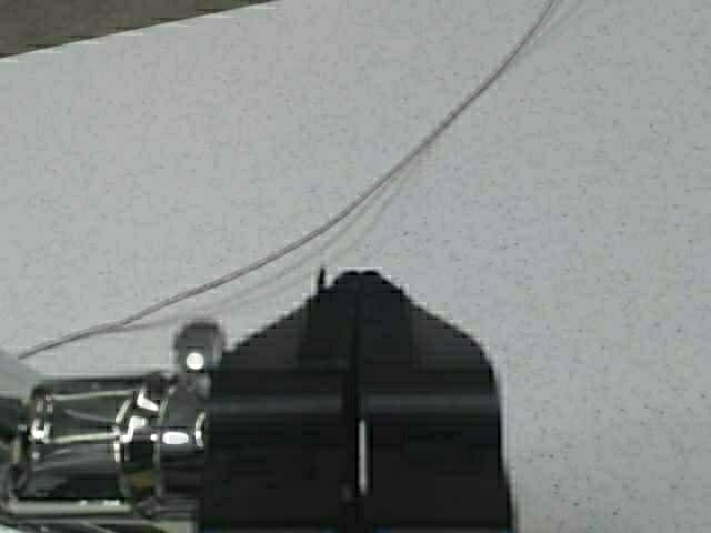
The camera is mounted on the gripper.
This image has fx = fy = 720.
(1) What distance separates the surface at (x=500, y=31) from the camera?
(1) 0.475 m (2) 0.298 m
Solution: 1
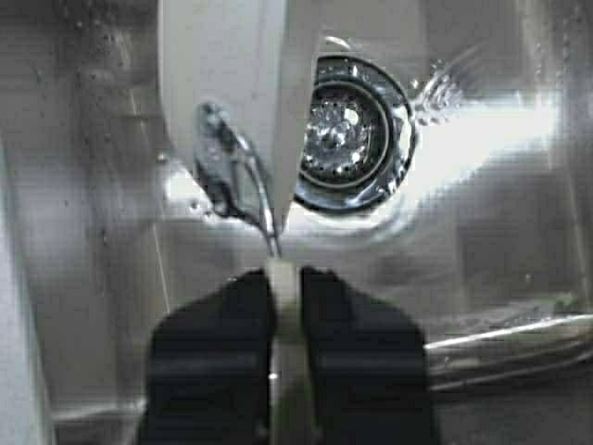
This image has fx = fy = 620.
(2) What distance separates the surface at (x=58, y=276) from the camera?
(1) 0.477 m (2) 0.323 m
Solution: 2
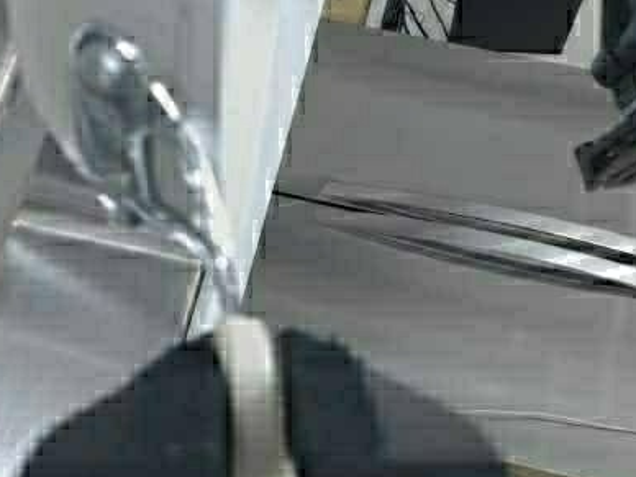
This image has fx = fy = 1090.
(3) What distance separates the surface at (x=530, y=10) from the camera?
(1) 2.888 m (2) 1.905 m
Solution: 1
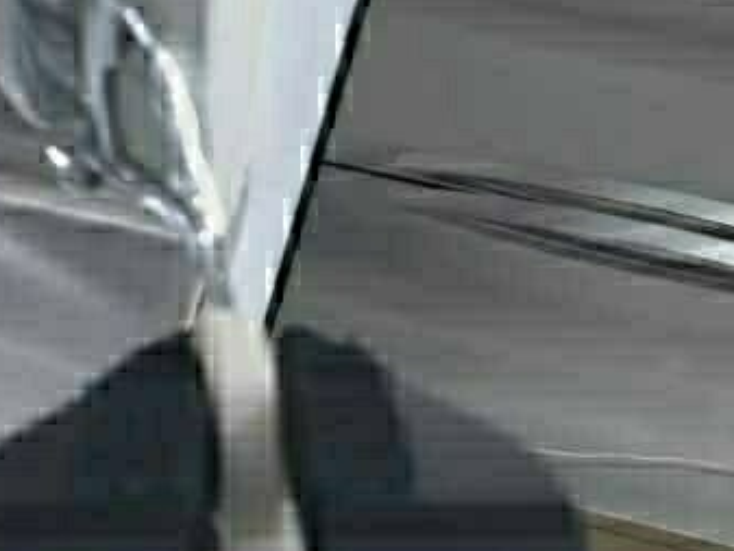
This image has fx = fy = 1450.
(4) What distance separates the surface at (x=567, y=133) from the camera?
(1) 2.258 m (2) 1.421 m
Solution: 1
